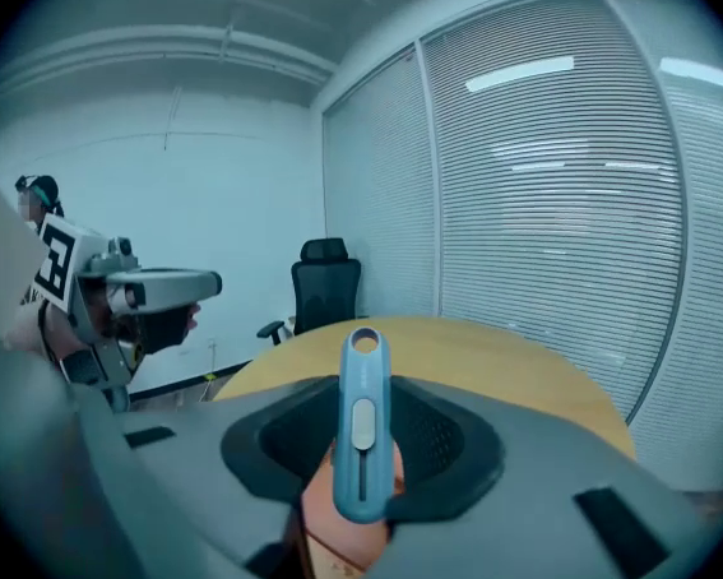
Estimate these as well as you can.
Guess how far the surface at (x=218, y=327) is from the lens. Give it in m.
1.5
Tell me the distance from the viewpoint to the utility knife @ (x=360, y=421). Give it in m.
0.1
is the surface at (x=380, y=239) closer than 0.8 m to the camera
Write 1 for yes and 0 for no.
0
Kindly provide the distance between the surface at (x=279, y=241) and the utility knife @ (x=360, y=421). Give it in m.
1.8
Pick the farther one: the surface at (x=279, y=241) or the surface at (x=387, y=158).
surface at (x=279, y=241)
